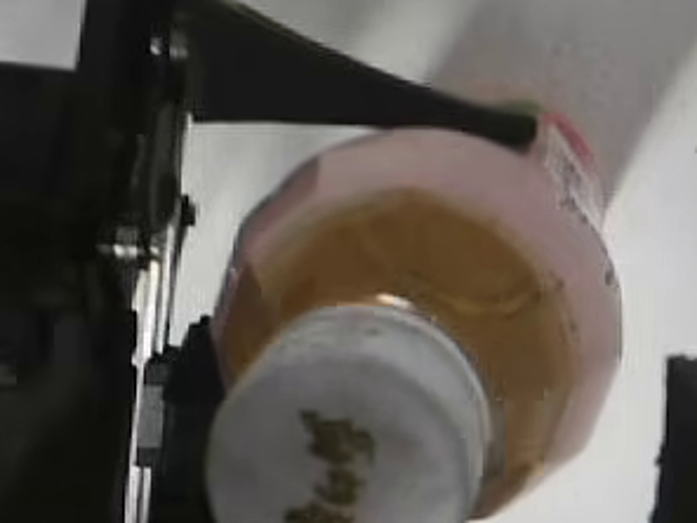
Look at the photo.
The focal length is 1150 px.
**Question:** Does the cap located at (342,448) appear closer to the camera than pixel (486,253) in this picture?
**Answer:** Yes.

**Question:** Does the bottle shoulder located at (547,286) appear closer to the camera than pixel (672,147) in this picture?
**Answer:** Yes.

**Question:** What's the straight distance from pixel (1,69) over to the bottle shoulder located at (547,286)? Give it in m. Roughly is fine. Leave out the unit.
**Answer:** 0.11

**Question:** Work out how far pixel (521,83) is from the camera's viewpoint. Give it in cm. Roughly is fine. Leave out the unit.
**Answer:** 32

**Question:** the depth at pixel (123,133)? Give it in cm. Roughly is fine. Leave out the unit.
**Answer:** 22

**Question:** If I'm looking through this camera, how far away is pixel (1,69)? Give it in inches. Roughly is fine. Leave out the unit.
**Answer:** 8

